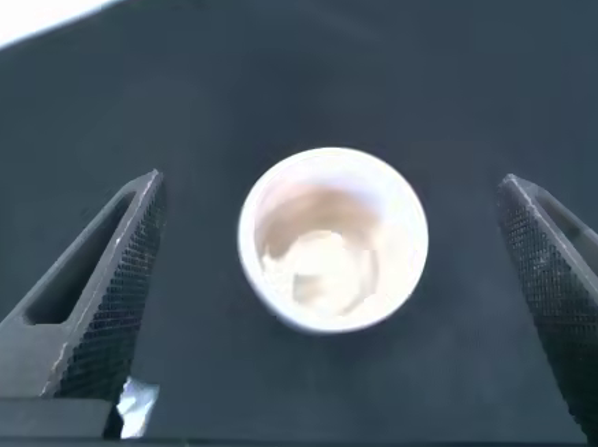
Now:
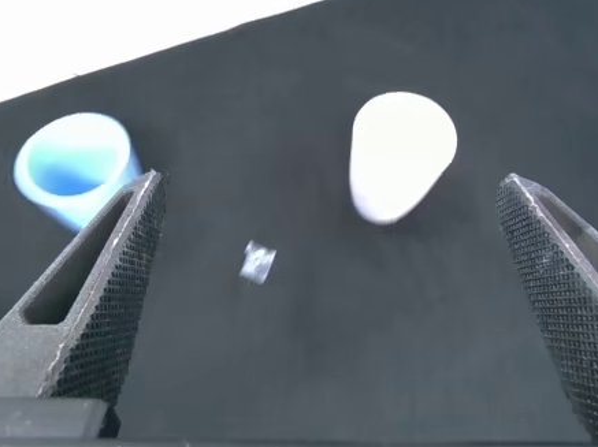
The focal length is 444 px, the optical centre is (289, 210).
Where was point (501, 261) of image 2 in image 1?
[505, 376]
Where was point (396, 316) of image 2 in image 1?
out of view
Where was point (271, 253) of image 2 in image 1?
[148, 398]
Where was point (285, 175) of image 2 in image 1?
[168, 256]
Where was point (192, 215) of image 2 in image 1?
hidden
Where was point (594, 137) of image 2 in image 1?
out of view
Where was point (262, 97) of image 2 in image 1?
[131, 123]
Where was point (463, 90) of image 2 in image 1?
[436, 88]
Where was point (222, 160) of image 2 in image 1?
[68, 238]
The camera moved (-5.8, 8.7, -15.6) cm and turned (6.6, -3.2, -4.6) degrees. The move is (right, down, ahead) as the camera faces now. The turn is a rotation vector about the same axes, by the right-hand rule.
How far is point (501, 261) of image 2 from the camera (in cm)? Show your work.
In image 1: (505, 376)
Lens distortion: small
Corrected for the turn = (505, 376) rotated by (-6.6, 3.2, 4.6) degrees = (532, 463)
Disparity in y = 463 - 261 = 202 px
Pixels from centre = 463 - 210 = 253 px
Depth = (focal length * move down - pixels from centre * move ahead) / disparity = (444 * 8.7 - 253 * (-15.6)) / 202 = (3862.8 - (-3946.8)) / 202 = 7809.6 / 202 = 38.7 cm
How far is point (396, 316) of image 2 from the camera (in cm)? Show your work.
In image 1: out of view, so can't triangulate
Estimated depth ~ 36.4 cm
